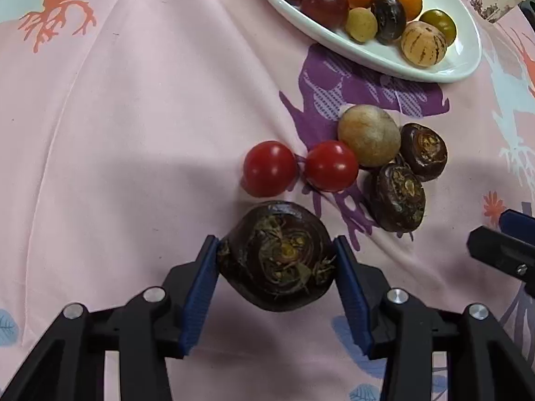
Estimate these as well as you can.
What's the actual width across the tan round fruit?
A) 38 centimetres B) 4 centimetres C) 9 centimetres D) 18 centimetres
B
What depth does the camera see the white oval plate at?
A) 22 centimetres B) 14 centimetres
A
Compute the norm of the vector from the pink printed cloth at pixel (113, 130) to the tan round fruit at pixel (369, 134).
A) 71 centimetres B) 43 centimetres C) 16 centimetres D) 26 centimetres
C
